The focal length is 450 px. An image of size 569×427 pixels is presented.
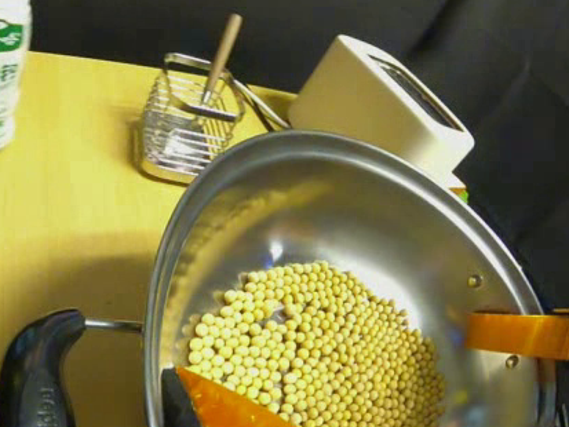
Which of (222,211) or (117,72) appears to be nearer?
(222,211)

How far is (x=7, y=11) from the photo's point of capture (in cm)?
24.4

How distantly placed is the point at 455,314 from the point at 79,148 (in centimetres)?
38.8

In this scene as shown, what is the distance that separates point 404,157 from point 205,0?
43.3 cm

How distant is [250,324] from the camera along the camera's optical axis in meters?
0.22

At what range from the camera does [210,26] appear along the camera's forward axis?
68.9cm

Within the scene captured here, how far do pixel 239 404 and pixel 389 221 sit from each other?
189 mm

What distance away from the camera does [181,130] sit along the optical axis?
421mm

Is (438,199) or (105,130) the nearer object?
(438,199)

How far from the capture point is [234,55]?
77.2cm

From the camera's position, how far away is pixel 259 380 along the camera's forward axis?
0.663ft

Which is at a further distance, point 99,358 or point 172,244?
point 99,358

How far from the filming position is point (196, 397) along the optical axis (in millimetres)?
120

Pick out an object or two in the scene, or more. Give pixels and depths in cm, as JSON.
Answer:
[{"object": "pot", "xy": [353, 296], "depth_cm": 27.4}, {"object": "soybeans", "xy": [321, 350], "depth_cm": 23.5}]

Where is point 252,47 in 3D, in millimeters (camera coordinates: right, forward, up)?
(-40, 779, 347)

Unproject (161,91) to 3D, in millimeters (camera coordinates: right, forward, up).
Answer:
(-124, 436, 146)

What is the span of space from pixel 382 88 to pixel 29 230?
42.3 centimetres

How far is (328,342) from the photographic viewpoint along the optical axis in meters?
0.24
